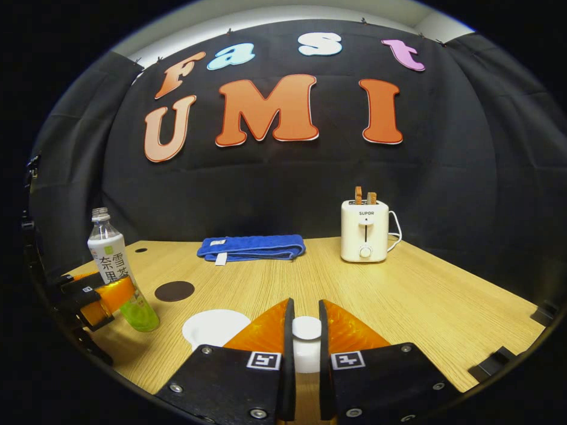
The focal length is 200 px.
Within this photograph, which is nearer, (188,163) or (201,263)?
(201,263)

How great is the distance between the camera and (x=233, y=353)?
0.218 ft

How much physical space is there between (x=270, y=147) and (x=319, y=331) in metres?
0.660

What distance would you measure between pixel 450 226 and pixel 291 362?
792 millimetres

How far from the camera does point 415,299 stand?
0.250 meters

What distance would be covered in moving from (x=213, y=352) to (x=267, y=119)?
730 mm

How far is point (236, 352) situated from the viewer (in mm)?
67

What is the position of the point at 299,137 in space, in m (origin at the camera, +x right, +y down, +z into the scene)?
(0.051, -0.302, 0.633)

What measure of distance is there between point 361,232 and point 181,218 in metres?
0.678

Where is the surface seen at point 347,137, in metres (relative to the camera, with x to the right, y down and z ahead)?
(0.221, -0.303, 0.611)

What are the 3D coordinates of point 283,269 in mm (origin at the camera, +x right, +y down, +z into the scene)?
(-3, 165, 472)

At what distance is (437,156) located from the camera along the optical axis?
1.806 ft

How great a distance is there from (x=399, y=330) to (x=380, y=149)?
2.109ft

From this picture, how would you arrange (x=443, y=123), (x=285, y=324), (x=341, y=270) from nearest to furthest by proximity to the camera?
(x=285, y=324)
(x=341, y=270)
(x=443, y=123)

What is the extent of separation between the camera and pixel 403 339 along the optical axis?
0.163m

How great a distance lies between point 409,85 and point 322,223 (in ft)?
2.539

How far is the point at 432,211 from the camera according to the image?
58.7cm

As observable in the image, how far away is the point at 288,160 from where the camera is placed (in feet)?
2.159

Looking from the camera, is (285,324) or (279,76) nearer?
(285,324)

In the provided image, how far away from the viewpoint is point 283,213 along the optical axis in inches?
27.69

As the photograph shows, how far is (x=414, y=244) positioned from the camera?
644 millimetres

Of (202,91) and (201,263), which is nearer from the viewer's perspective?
(201,263)

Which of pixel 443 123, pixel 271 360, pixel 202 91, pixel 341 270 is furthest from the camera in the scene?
pixel 202 91
